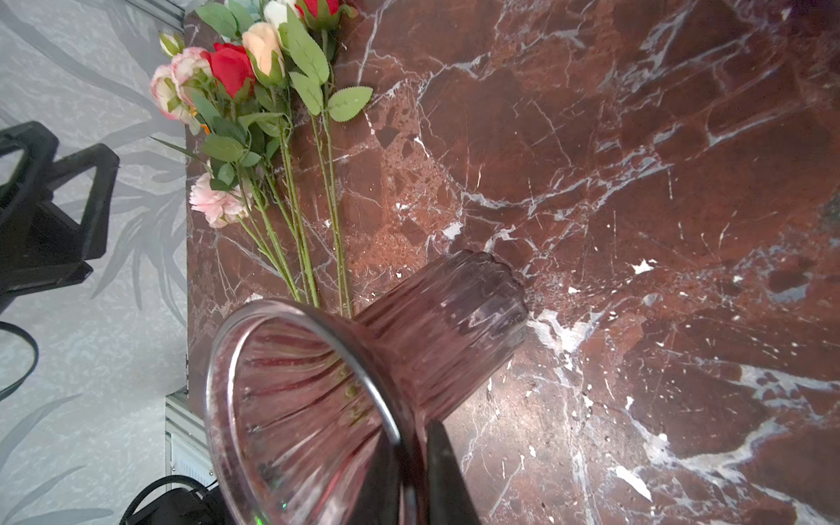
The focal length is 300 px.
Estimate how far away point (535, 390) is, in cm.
26.7
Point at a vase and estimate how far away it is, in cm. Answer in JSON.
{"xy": [275, 421], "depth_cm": 13.1}
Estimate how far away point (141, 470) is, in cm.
61.0
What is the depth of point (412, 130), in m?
0.320
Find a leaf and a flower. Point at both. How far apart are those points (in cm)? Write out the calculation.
Leaf: pixel (307, 88), depth ≈ 35.0 cm
Flower: pixel (223, 208), depth ≈ 39.8 cm
Gap in the image plane ≈ 18.0 cm
Depth gap = 39.8 - 35.0 = 4.8 cm
Distance = √(gap in the image plane² + depth gap²) = √(18.0² + 4.8²) = 18.6 cm
